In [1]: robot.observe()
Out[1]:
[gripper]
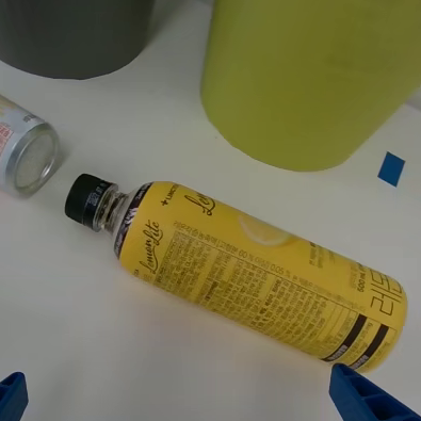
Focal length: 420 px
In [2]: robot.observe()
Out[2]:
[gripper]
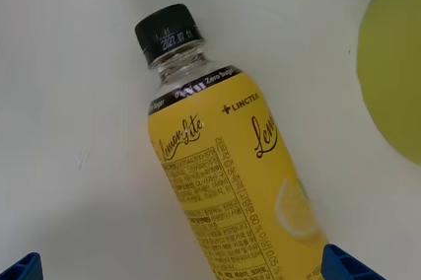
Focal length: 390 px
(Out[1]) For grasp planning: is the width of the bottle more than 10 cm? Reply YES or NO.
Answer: NO
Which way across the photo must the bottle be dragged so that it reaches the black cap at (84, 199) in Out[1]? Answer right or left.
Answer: Left
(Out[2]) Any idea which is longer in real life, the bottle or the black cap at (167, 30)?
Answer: The bottle
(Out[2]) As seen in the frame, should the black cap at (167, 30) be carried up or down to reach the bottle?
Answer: Down
